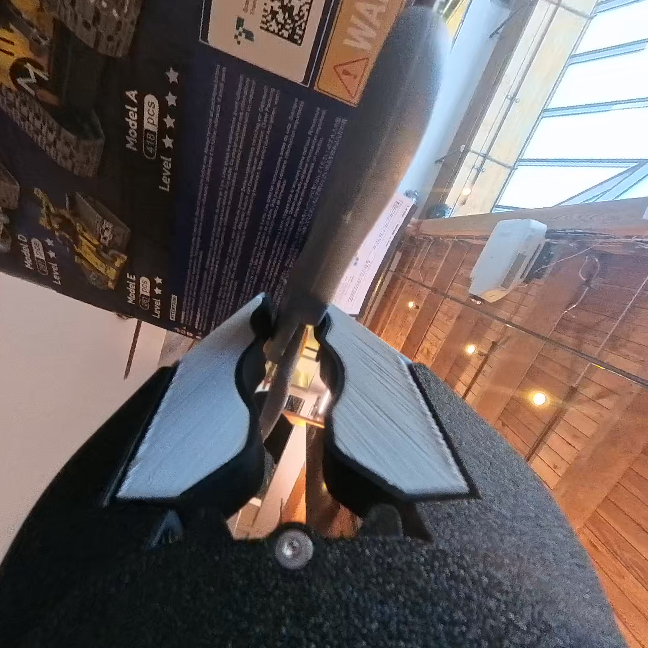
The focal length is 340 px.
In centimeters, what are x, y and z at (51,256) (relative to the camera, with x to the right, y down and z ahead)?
(-13.7, -3.3, 15.7)

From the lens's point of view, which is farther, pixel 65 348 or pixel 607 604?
pixel 65 348

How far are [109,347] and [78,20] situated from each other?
46.2 centimetres

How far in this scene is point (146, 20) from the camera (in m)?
0.11

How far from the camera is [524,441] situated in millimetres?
3292

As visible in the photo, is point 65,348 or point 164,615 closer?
point 164,615

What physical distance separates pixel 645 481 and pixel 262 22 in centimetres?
319.9

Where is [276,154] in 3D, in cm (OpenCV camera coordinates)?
(-2.0, -6.7, 13.5)

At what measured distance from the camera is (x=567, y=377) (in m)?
3.14

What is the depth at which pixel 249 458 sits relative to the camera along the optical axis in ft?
0.22

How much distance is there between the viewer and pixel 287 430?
195.9 centimetres

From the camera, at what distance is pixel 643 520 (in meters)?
2.25

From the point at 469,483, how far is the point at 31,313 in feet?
1.25

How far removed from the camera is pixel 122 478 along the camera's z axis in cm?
6.1

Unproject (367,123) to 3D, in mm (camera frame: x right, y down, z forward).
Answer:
(9, -42, 74)

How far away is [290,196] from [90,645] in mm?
142

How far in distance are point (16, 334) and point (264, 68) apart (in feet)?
1.06

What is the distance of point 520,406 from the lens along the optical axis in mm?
3505

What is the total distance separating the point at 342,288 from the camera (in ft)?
2.44

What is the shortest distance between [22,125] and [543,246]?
11.810 ft
